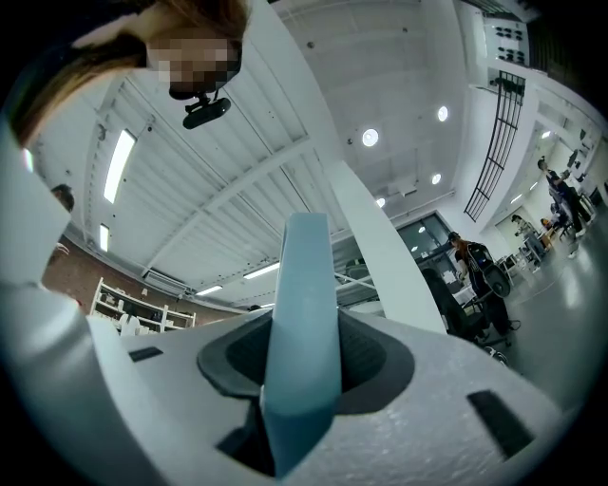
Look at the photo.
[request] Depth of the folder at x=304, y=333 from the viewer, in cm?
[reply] 8.1
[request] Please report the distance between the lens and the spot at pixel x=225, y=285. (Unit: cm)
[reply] 386.7
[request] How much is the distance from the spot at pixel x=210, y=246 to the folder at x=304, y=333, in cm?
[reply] 333.8
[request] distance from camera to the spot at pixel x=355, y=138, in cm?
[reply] 400.8
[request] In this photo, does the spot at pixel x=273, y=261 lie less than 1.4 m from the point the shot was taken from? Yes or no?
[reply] No
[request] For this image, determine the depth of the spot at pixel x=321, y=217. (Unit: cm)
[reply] 13.1
